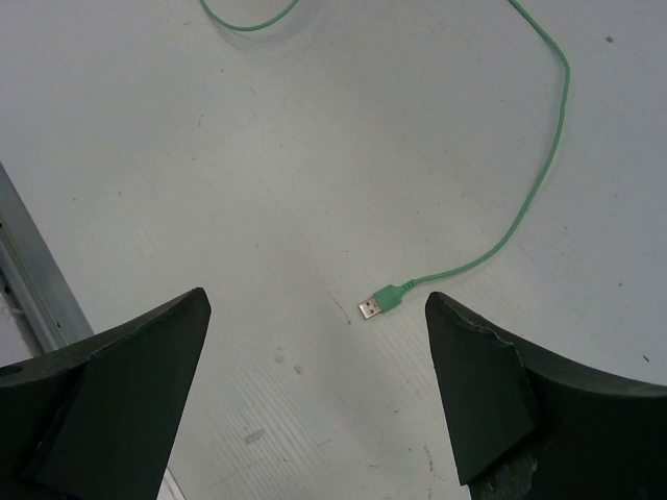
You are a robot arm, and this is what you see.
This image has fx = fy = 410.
- Checking: how far is the spot at pixel (565, 231) from my camera right now?
[a] 7 inches [b] 12 inches [c] 4 inches
- b
- From where the camera stands, is the spot at pixel (647, 64) or the spot at pixel (322, 467) closer?
[a] the spot at pixel (322, 467) [b] the spot at pixel (647, 64)
- a
- depth check: the spot at pixel (518, 429) vs the spot at pixel (42, 333), which is farther
[a] the spot at pixel (518, 429) [b] the spot at pixel (42, 333)
- b
- Tell me the distance from the viewpoint to the spot at pixel (147, 109).
[a] 14 inches [b] 2 inches [c] 8 inches [d] 4 inches
- a
